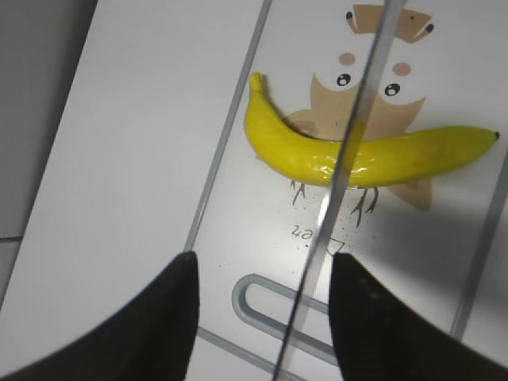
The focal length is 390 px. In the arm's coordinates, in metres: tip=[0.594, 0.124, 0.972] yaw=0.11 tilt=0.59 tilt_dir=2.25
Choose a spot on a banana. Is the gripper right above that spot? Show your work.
Banana: at (302, 155)
Going straight down, the gripper lands at: (345, 253)
Error right in the picture ≈ -0.025 m
Error up in the picture ≈ 0.071 m
Picture right, in the arm's axes = (cos(yaw), sin(yaw)) = (cos(0.11), sin(0.11)) = (0.994, 0.110)
Picture up, in the arm's axes = (-sin(yaw), cos(yaw)) = (-0.110, 0.994)
Move = error right × picture right + error up × picture up = -0.025 × (0.994, 0.110) + 0.071 × (-0.110, 0.994) = (-0.033, 0.068) m
Target = tip + move = (0.594, 0.124) + (-0.033, 0.068) = (0.561, 0.192) m
Distance to move = √((-0.033)² + 0.068²) = 0.076 m
Lined up (within 0.02 m)? 0.076 ≥ 0.02, so no
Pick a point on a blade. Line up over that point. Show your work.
Blade: at (348, 144)
Going straight down, the gripper lands at: (345, 253)
Error right in the picture ≈ 0.008 m
Error up in the picture ≈ 0.077 m
Picture right, in the arm's axes = (cos(yaw), sin(yaw)) = (cos(0.11), sin(0.11)) = (0.994, 0.110)
Picture up, in the arm's axes = (-sin(yaw), cos(yaw)) = (-0.110, 0.994)
Move = error right × picture right + error up × picture up = 0.008 × (0.994, 0.110) + 0.077 × (-0.110, 0.994) = (-0.001, 0.077) m
Target = tip + move = (0.594, 0.124) + (-0.001, 0.077) = (0.593, 0.201) m
Distance to move = √((-0.001)² + 0.077²) = 0.077 m
Lined up to begin with (within 0.02 m)? 0.077 ≥ 0.02, so no
